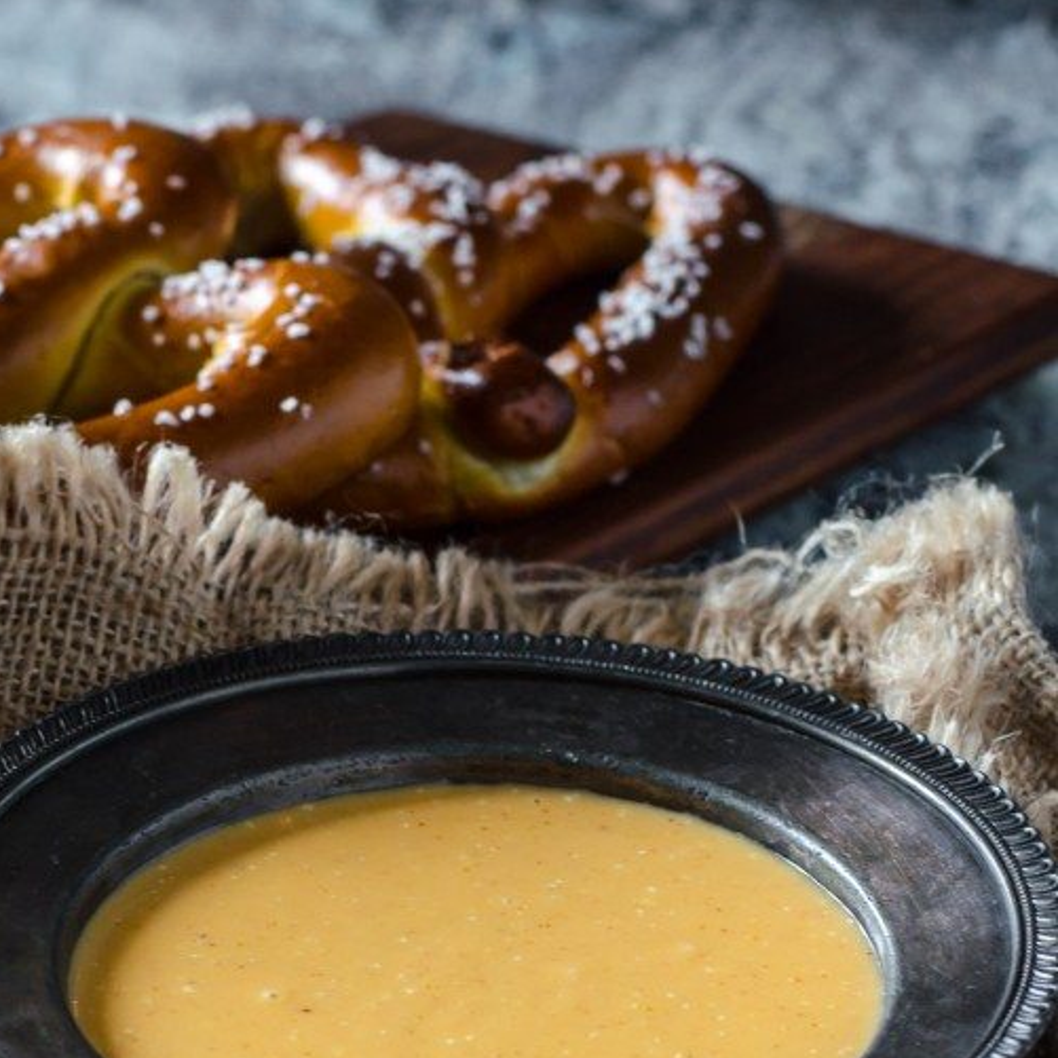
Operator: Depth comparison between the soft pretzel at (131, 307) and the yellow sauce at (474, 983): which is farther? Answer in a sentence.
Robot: It would be the soft pretzel.
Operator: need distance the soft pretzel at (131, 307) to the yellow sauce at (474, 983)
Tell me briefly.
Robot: Somewhere around 218 mm.
